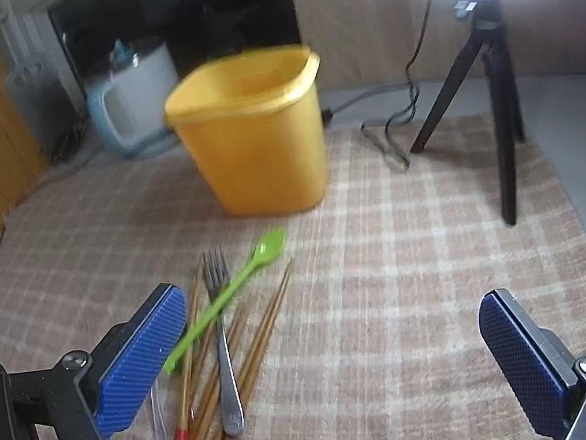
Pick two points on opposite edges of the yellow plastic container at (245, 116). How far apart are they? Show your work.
Physical span ≈ 17.6 cm
Edges: (239, 54), (251, 215)
Span in the image = √((251 − 239)² + (215 − 54)²) = 161 px
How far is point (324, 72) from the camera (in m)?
0.560
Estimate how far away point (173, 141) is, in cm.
55.2
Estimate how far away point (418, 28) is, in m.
0.505
